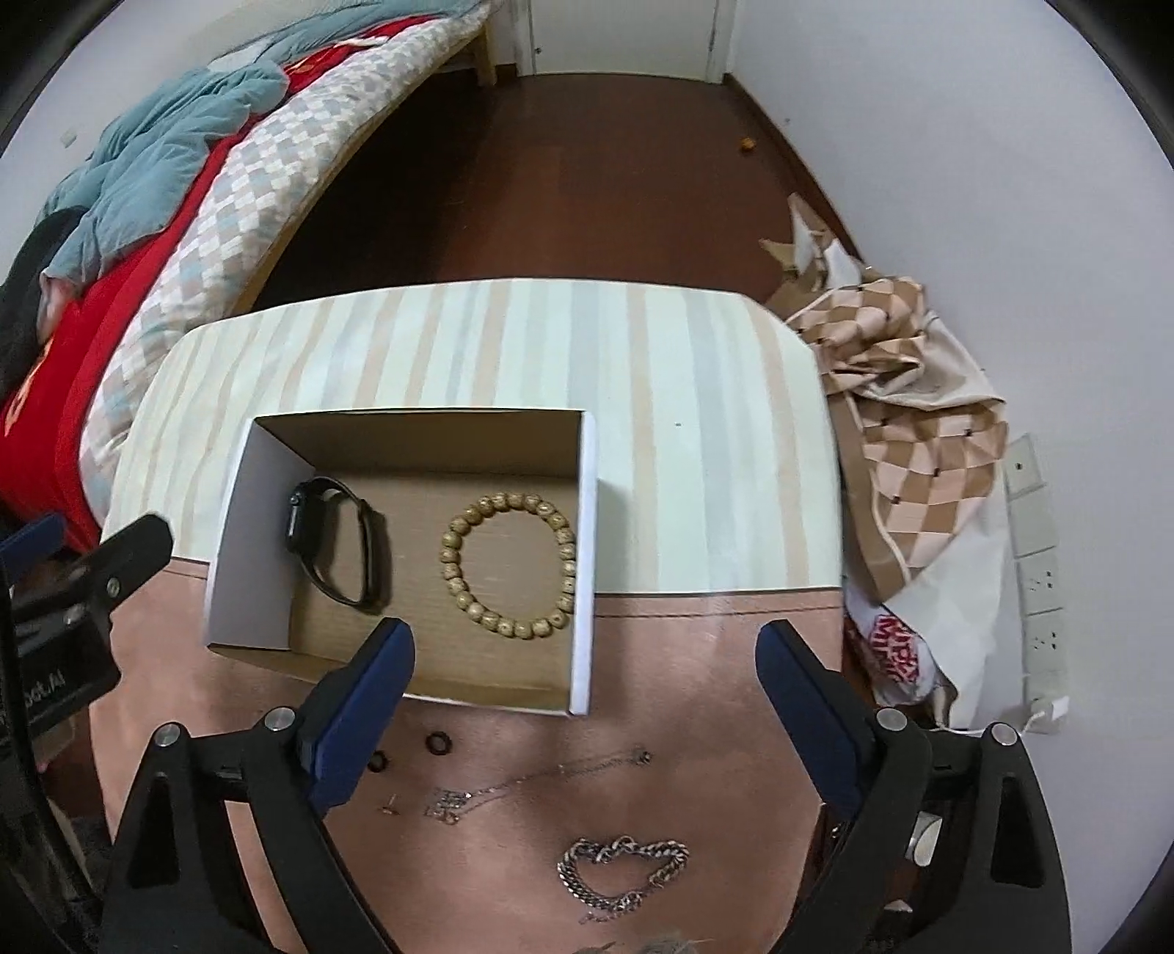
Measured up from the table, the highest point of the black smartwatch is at three centimetres.
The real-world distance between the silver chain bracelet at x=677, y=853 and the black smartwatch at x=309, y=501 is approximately twenty-eight centimetres.
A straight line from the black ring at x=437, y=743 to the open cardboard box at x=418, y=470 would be fifteen centimetres long.
